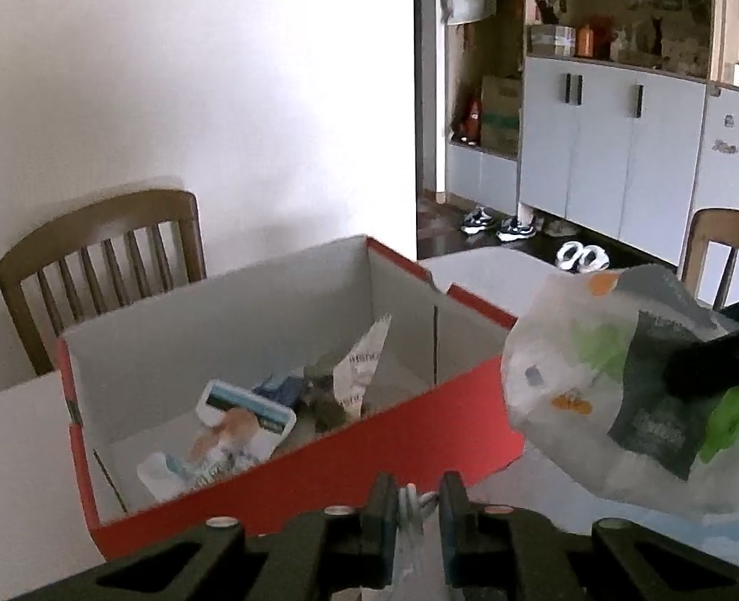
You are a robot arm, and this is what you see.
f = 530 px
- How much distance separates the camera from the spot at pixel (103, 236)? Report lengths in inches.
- That's 38.8 inches.
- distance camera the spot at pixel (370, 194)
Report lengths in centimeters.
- The depth is 135.7 centimeters.
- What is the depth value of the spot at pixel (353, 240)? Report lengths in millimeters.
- Depth: 460 millimeters.
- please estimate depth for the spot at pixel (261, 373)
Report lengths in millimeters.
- It's roughly 456 millimeters from the lens.
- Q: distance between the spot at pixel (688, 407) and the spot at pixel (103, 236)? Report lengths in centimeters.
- Close to 106.7 centimeters.
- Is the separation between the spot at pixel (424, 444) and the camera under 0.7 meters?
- yep
